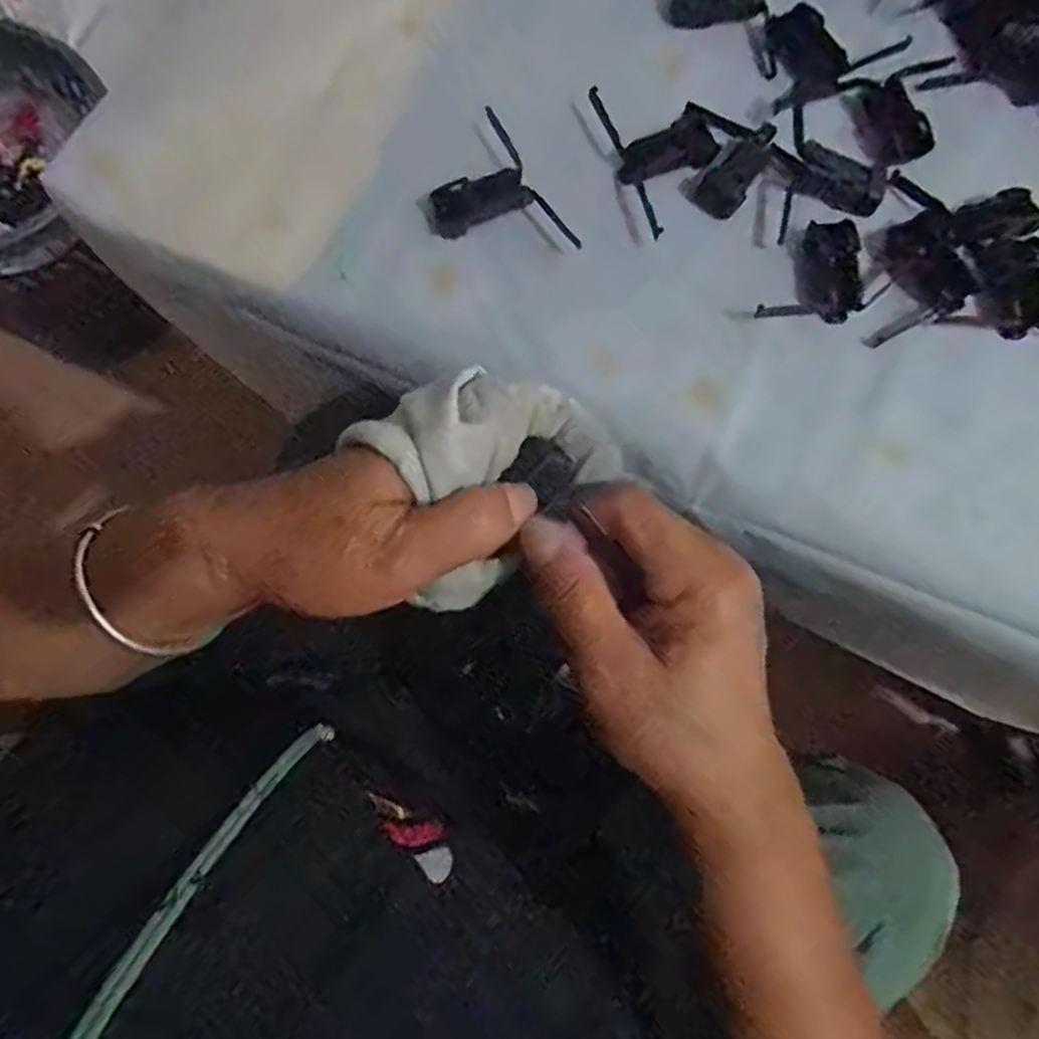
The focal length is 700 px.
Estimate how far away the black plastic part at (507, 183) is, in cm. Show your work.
Endpoints: (485, 107), (579, 249)
Real span ≈ 8.0 cm
Span in pixels = √((579 − 485)² + (249 − 107)²) = 170 px
Depth = focal length × real span ÷ span in pixels = 700 × 8.0 ÷ 170 = 32.9 cm
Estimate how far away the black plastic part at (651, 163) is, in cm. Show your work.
Endpoints: (593, 86), (655, 240)
Real span ≈ 8.0 cm
Span in pixels = √((655 − 593)² + (240 − 86)²) = 166 px
Depth = focal length × real span ÷ span in pixels = 700 × 8.0 ÷ 166 = 33.7 cm
